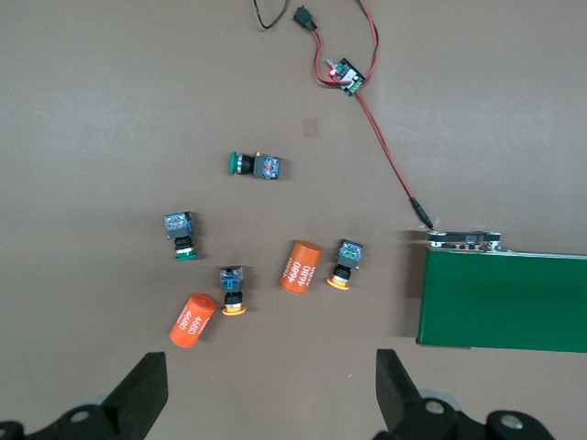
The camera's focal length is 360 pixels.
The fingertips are 43.6 centimeters off the table.
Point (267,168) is 2.7 centimeters above the table.
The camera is 58.7 centimeters above the table.
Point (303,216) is 0.0 centimeters above the table.
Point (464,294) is 6.8 centimeters above the table.
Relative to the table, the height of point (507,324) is 7.1 centimeters.
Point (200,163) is 0.0 centimeters above the table.
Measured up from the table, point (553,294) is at 7.1 centimeters.
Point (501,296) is 6.9 centimeters above the table.
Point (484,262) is 6.8 centimeters above the table.
